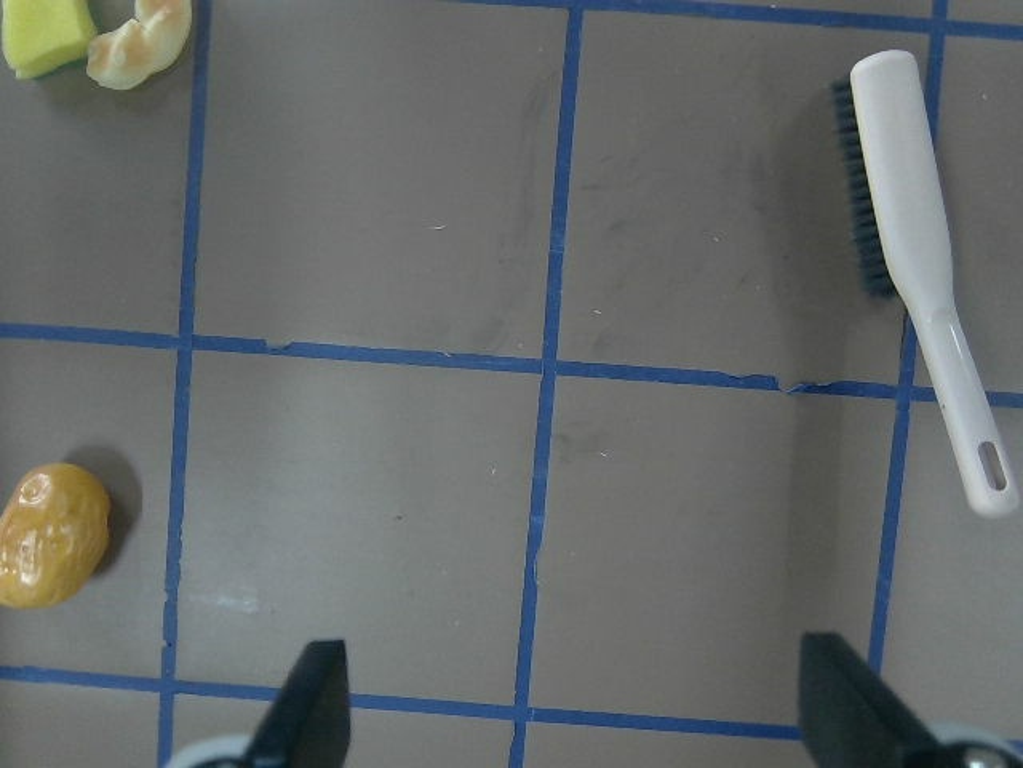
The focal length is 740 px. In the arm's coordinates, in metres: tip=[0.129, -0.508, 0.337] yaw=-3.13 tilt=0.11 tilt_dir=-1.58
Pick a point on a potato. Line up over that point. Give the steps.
Potato: at (55, 535)
Going straight down, the gripper lands at: (537, 475)
Error right in the image ≈ -0.302 m
Error up in the image ≈ -0.027 m
Image right, in the arm's axes = (cos(yaw), sin(yaw)) = (cos(-3.13), sin(-3.13)) = (-1.000, -0.012)
Image up, in the arm's axes = (-sin(yaw), cos(yaw)) = (0.012, -1.000)
Move = error right · image right + error up · image up = -0.302 · (-1.000, -0.012) + (-0.027) · (0.012, -1.000) = (0.302, 0.031) m
Goal = tip + move = (0.129, -0.508) + (0.302, 0.031) = (0.431, -0.477) m
Distance to move = √(0.302² + 0.031²) = 0.304 m
Lined up before the move (within 0.02 m)? 0.304 ≥ 0.02, so no
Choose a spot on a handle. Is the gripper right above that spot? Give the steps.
Handle: at (982, 456)
Going straight down, the gripper lands at: (537, 475)
Error right in the image ≈ 0.248 m
Error up in the image ≈ 0.015 m
Image right, in the arm's axes = (cos(yaw), sin(yaw)) = (cos(-3.13), sin(-3.13)) = (-1.000, -0.012)
Image up, in the arm's axes = (-sin(yaw), cos(yaw)) = (0.012, -1.000)
Move = error right · image right + error up · image up = 0.248 · (-1.000, -0.012) + 0.015 · (0.012, -1.000) = (-0.248, -0.018) m
Goal = tip + move = (0.129, -0.508) + (-0.248, -0.018) = (-0.119, -0.526) m
Distance to move = √((-0.248)² + (-0.018)²) = 0.249 m
Lined up (within 0.02 m)? 0.249 ≥ 0.02, so no
